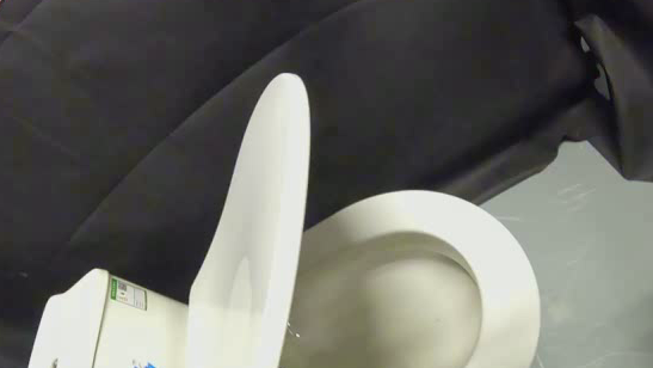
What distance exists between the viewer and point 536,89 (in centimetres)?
82.5

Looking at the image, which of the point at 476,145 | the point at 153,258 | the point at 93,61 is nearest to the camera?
the point at 93,61

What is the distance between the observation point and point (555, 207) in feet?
2.806

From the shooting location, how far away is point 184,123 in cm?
60.8

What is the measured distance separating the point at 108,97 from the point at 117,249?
35.5 cm

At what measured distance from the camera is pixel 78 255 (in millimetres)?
651

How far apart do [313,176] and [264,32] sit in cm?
33.7

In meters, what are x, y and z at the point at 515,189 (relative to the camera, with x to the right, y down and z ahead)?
(0.512, -0.010, 0.963)

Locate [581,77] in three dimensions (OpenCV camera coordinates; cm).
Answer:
(67.8, -37.9, 82.0)

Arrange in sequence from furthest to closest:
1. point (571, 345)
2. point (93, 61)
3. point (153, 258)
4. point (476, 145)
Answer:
point (476, 145) > point (153, 258) > point (571, 345) > point (93, 61)

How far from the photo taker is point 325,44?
2.021 ft

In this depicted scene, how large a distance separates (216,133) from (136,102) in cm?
15.2

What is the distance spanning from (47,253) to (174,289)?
1.021ft

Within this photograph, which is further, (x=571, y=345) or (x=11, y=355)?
(x=11, y=355)

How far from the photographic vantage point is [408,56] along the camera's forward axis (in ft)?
2.228

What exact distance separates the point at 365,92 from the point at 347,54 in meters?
0.094

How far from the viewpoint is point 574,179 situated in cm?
88.2

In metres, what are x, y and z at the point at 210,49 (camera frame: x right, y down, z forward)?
(-0.171, -0.253, 0.555)

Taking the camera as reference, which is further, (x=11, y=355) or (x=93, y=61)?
(x=11, y=355)

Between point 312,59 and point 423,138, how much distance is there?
1.029 feet

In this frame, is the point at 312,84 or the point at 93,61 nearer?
the point at 93,61

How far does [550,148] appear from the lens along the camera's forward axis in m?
0.928

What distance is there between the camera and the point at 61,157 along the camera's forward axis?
1.778ft
